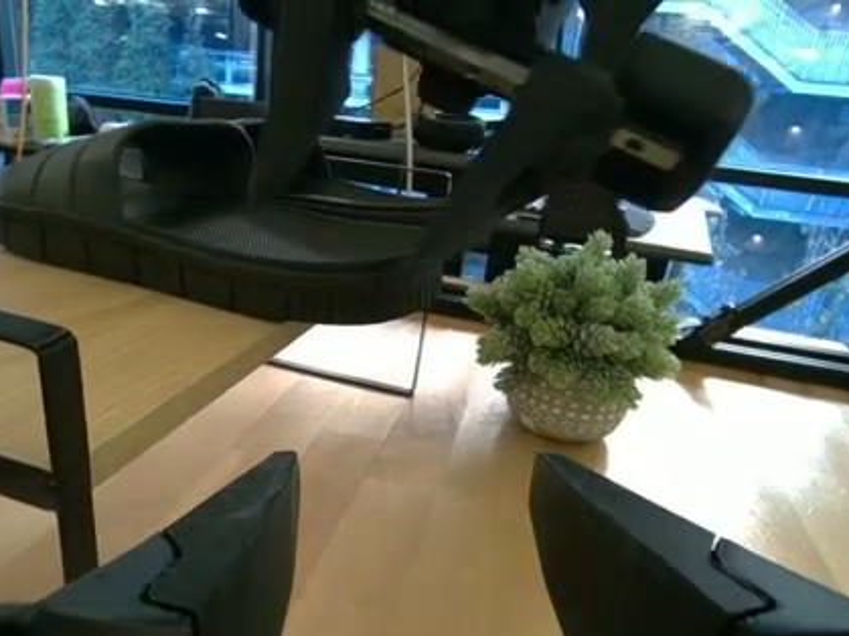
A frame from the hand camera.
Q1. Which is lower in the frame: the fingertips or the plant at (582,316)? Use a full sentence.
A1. The fingertips are lower in the frame.

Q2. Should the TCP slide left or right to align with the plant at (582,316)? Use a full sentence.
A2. In this image, the plant at (582,316) sits on the gripper's right.

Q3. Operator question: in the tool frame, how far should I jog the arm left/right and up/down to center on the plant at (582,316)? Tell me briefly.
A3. Move the gripper 5.5 inches right and 2.5 inches down.

